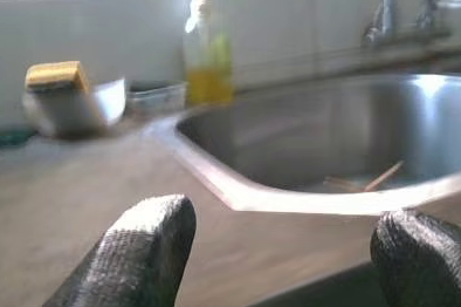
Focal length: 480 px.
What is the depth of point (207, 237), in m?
0.29
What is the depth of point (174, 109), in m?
0.69
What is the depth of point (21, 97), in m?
0.67
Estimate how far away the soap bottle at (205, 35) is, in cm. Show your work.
Real span ≈ 6.1 cm
Edge pixels: (184, 37), (225, 34)
Apparent span = √((225 − 184)² + (37 − 34)²) = 41 px
Depth = focal length × real span ÷ apparent span = 480 × 6.1 ÷ 41 = 71.4 cm
